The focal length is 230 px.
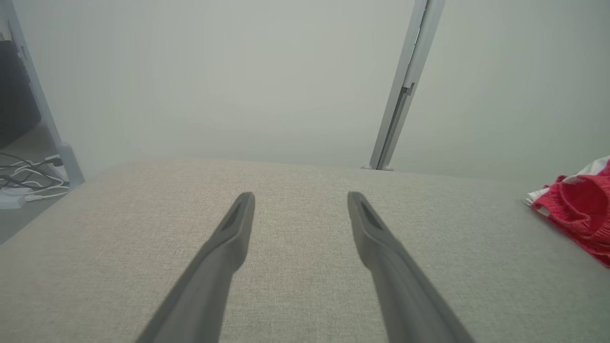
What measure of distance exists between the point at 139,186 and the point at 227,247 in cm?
33.1

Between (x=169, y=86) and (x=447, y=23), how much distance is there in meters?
0.74

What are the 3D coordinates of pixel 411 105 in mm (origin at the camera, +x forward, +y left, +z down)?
(684, -312, -222)

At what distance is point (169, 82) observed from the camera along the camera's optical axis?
1.995ft

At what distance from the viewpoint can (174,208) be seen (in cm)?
29.1

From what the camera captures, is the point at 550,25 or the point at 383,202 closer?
the point at 383,202

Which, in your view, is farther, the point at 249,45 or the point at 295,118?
the point at 295,118

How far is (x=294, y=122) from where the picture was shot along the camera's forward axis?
677mm

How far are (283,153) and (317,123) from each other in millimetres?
134

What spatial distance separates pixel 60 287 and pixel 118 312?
67mm

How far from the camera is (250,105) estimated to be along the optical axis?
0.65 meters

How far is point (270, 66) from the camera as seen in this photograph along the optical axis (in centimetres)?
60.6

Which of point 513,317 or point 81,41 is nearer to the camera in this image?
point 513,317

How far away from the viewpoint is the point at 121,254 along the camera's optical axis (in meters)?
0.23

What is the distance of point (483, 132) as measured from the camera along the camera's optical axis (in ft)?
2.38

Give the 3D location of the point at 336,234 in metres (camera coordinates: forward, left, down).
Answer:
(0.274, -0.037, 0.062)

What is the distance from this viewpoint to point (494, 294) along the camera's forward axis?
0.737 feet

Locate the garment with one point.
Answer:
(578, 209)
